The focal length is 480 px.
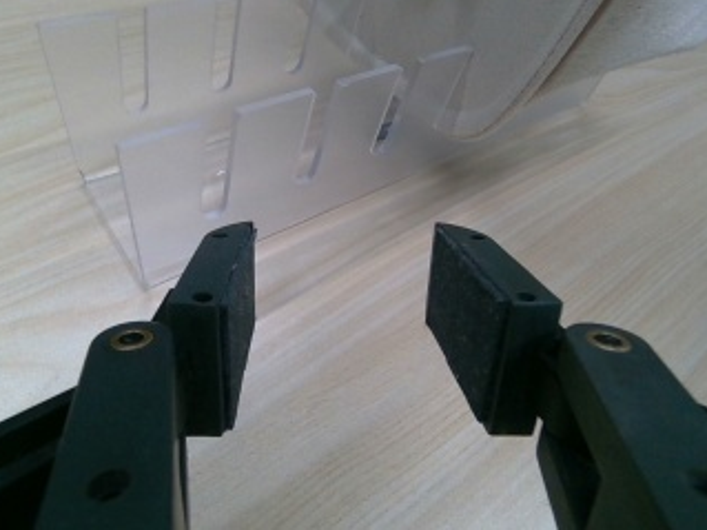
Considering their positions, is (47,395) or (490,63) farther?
(490,63)

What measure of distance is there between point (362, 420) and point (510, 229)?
12.4 cm

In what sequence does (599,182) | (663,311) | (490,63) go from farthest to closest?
(599,182)
(663,311)
(490,63)

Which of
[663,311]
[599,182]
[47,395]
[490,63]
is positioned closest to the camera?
[47,395]

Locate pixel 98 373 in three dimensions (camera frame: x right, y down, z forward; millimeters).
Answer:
(-35, 15, 64)

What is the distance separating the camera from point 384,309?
0.194 meters

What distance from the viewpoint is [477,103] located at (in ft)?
0.619

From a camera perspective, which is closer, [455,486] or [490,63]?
[455,486]

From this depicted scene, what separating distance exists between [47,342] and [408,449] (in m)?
0.127

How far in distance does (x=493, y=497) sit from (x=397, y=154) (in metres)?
0.141

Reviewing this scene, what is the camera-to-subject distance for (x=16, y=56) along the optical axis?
0.237 meters

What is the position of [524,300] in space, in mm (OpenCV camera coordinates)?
(28, 6, 83)

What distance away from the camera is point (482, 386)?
0.088 metres

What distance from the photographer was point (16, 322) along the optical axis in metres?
0.155

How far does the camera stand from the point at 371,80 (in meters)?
0.168

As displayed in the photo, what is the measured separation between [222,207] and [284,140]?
0.032m

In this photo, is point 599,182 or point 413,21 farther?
point 599,182

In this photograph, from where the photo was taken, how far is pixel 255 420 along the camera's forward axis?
156 mm

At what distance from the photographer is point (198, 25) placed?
17.9 centimetres

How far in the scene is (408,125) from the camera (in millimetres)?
207

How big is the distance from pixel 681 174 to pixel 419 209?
6.97 inches

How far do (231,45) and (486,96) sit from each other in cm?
10.6

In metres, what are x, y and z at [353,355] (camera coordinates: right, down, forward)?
(0.000, 0.033, 0.178)
